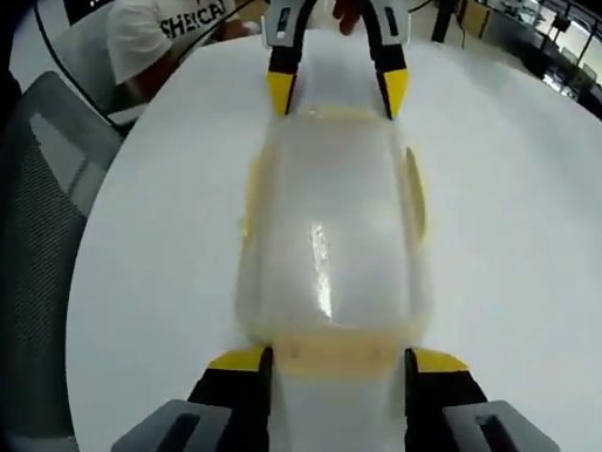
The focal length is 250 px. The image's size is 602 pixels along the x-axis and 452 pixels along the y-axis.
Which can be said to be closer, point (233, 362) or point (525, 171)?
point (233, 362)

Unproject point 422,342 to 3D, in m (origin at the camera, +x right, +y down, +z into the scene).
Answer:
(0.066, 0.064, 0.114)

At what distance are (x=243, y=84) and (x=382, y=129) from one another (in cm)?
17.3

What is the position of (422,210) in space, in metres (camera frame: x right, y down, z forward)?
(0.081, -0.012, 0.154)

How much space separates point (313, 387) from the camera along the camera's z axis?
0.110 meters

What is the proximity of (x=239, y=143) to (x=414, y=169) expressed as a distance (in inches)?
5.64

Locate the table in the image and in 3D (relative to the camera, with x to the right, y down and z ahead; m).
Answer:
(534, 225), at (0.196, -0.005, 0.141)

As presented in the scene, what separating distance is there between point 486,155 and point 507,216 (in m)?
0.069

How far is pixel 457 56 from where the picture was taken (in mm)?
306

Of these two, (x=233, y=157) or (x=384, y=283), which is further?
(x=233, y=157)

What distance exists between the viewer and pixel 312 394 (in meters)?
0.108

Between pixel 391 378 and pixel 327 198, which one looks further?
pixel 327 198

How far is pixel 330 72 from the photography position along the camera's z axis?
0.255 meters

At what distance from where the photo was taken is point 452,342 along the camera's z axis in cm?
11.2

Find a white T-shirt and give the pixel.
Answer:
(164,21)

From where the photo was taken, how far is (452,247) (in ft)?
0.459

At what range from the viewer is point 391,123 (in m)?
0.200

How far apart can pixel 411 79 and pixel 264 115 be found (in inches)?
7.37

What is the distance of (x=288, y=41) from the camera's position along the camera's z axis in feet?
0.494
